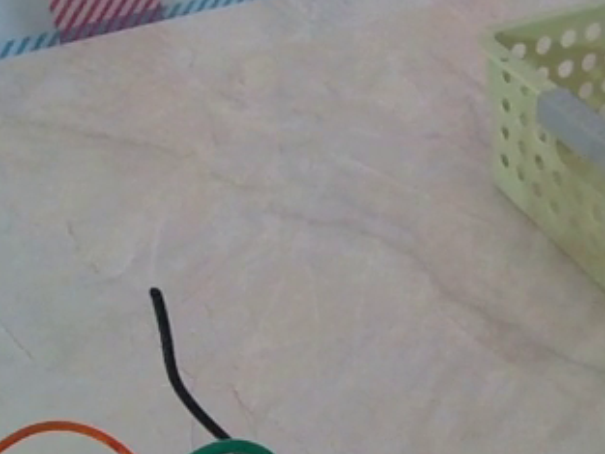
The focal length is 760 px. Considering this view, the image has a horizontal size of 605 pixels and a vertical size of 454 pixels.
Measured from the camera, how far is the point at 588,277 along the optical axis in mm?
335

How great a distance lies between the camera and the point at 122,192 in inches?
16.86

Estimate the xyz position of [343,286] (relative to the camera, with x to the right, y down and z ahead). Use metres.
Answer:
(0.019, 0.028, 0.348)

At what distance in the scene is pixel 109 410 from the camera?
30.4 cm

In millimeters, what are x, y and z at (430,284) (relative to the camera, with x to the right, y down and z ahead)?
(59, 27, 343)

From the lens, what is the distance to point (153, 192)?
42.5cm

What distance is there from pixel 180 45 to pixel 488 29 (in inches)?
10.97

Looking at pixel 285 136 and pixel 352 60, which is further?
pixel 352 60

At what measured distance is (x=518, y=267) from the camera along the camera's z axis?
0.347m

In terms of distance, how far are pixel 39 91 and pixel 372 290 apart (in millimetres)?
301

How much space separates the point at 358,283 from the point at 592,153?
121 mm

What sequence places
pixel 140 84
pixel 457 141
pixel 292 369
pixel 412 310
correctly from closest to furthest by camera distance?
pixel 292 369, pixel 412 310, pixel 457 141, pixel 140 84

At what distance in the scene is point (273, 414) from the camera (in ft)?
0.964

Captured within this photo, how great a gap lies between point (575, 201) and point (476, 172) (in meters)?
0.092

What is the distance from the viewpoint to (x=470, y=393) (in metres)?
0.290

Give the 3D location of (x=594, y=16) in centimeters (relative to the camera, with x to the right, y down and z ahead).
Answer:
(14.5, -10.4, 37.3)

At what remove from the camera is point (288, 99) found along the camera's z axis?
49.5 centimetres

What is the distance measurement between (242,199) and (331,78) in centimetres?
14.2

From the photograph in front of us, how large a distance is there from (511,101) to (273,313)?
146 millimetres

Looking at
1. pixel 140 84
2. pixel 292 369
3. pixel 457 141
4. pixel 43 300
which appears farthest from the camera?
pixel 140 84

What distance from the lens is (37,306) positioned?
360 mm

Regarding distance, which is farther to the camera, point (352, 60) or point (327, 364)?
point (352, 60)

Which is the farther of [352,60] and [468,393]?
[352,60]
